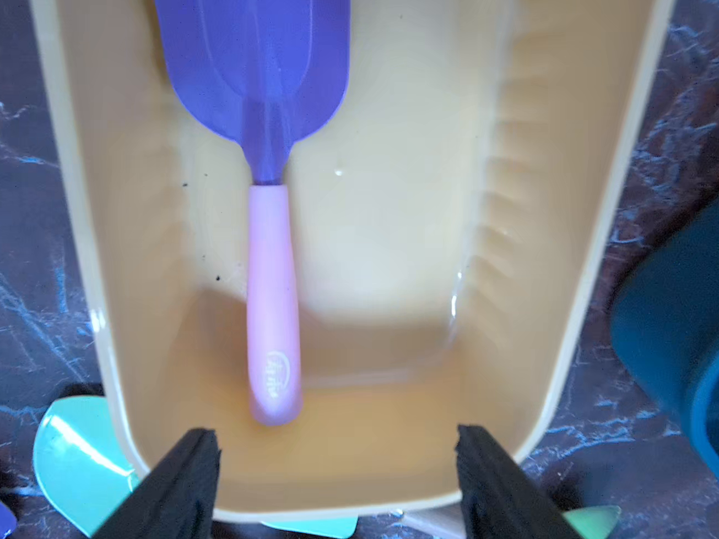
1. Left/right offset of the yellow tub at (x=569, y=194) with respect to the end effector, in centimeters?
Right: 8.6 cm
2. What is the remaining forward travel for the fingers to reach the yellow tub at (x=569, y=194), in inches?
Roughly 2.5 in
